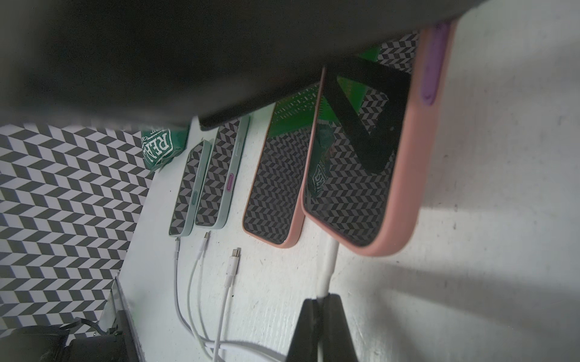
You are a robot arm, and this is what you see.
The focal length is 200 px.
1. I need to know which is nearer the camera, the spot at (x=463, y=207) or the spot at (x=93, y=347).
the spot at (x=463, y=207)
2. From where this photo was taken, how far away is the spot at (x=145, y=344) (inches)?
~11.0 inches
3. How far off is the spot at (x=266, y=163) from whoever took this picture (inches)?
~6.9 inches
